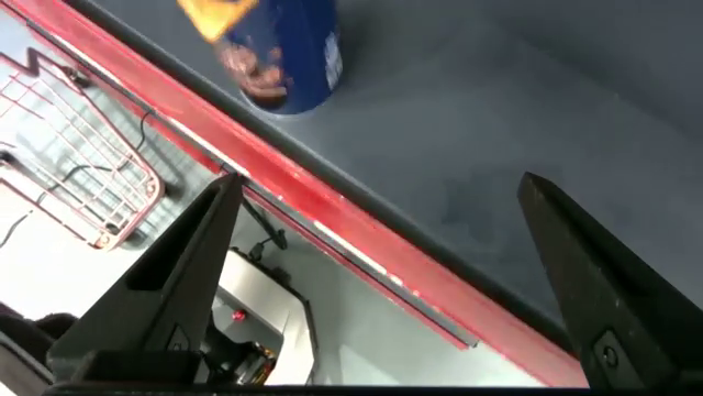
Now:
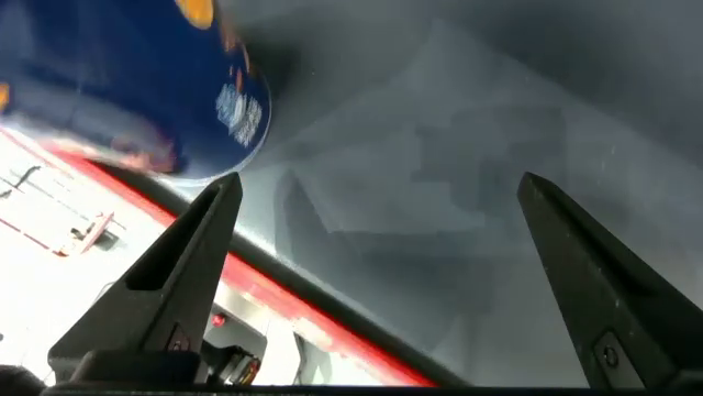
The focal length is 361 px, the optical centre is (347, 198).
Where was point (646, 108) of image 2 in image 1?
[613, 80]
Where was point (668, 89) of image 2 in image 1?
[630, 67]
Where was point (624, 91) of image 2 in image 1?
[596, 67]
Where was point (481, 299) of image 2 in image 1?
[481, 213]
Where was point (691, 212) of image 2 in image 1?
[647, 158]
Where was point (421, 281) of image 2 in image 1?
[435, 196]
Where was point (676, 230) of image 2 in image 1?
[635, 170]
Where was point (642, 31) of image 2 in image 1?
[610, 25]
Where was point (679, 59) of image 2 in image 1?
[639, 46]
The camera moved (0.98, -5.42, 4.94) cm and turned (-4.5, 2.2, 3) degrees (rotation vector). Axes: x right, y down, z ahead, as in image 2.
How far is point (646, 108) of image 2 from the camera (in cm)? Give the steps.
Same point in image 1: (613, 80)
Lens distortion: small
With the camera's turn undone = (613, 80) rotated by (4.5, -2.2, -3) degrees = (593, 38)
Parallax in y = 38 - 108 = -70 px
Pixels from centre = 38 - 198 = -160 px
Depth = (focal length * move down - pixels from centre * move ahead) / parallax = (361 * (-5.42) - (-160) * 4.94) / (-70) = (-1956.62 - (-790.4)) / (-70) = -1166.22 / (-70) = 16.7 cm
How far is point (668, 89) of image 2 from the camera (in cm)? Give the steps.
Same point in image 1: (630, 67)
Lens distortion: small
With the camera's turn undone = (630, 67) rotated by (4.5, -2.2, -3) degrees = (609, 24)
Parallax in y = 24 - 89 = -65 px
Pixels from centre = 24 - 198 = -174 px
Depth = (focal length * move down - pixels from centre * move ahead) / parallax = (361 * (-5.42) - (-174) * 4.94) / (-65) = (-1956.62 - (-859.56)) / (-65) = -1097.06 / (-65) = 16.9 cm
